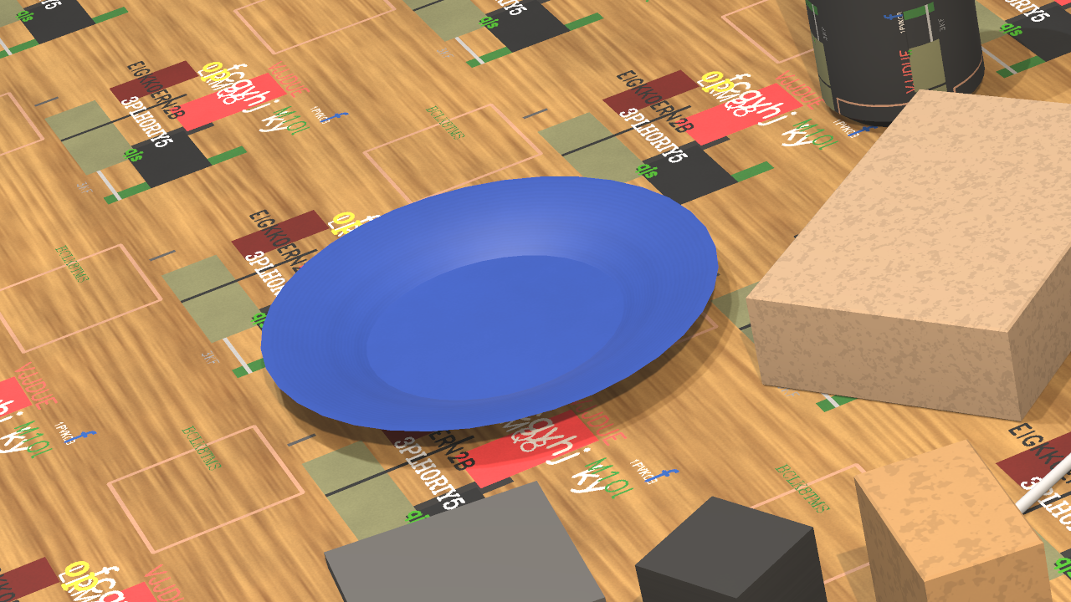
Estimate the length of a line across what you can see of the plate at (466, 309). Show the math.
True size ≈ 17.3 cm
Endpoints: (264, 364), (714, 243)
Size in pixels = √((714 - 264)² + (364 - 243)²) = 466 px
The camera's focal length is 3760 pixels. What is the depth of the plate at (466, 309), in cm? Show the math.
Distance = focal length × true size / size in pixels = 3760 × 17.3 / 466 = 139.6 cm
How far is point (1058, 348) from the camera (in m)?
1.314
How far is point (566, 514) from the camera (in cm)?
130.0
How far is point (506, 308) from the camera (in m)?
1.415
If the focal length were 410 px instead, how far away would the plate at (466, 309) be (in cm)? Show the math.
Distance = focal length × true size / size in pixels = 410 × 17.3 / 466 = 15.2 cm
